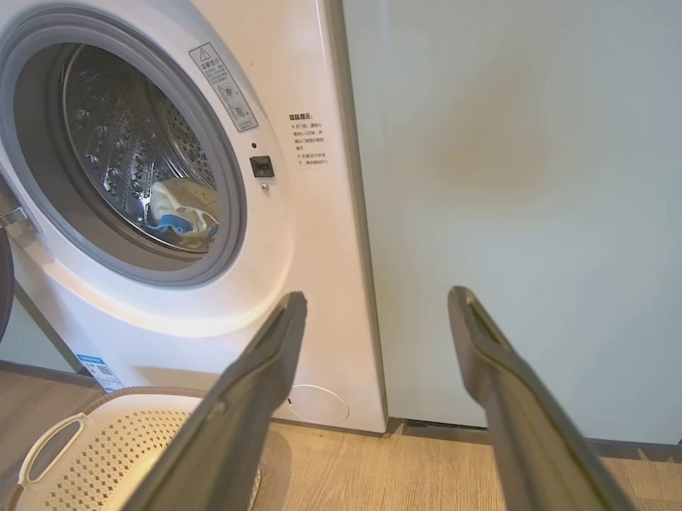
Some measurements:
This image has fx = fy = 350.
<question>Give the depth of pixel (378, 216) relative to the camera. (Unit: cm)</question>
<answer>35.0 cm</answer>
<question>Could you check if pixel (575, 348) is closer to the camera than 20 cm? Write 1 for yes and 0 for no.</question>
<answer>0</answer>
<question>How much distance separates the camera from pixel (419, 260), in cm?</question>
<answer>36.6 cm</answer>
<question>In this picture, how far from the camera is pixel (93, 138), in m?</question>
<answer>0.639 m</answer>
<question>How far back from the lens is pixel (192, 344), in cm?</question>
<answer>56.7 cm</answer>
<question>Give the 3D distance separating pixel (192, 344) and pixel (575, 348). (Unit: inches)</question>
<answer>21.3 in</answer>
